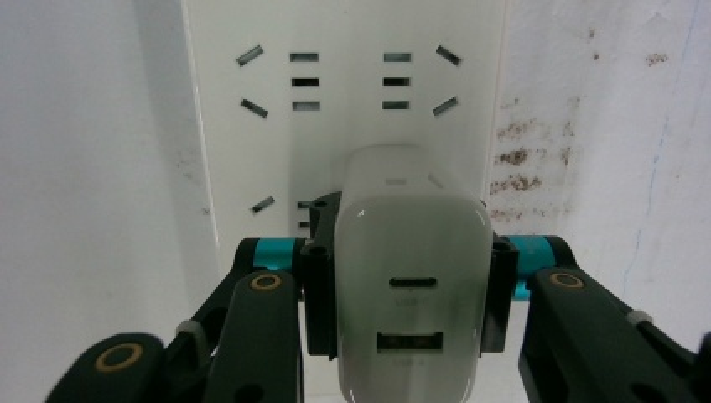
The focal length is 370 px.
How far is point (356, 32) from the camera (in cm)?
9.6
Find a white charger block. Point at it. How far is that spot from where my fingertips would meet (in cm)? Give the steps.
Where the fingertips would meet: pixel (383, 222), depth ~ 11.2 cm
White charger block: pixel (413, 225), depth ~ 6.6 cm
Ahead = object depth - fingertip depth = 6.6 - 11.2 = -4.6 cm
Right of the fingertips ~ 0.2 cm
Down from the fingertips ~ -0.2 cm
Distance = sqrt(ahead**2 + right**2 + down**2) = sqrt((-4.6)**2 + 0.2**2 + (-0.2)**2) = 4.6 cm
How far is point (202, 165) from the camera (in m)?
0.134
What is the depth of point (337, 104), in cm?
10.2
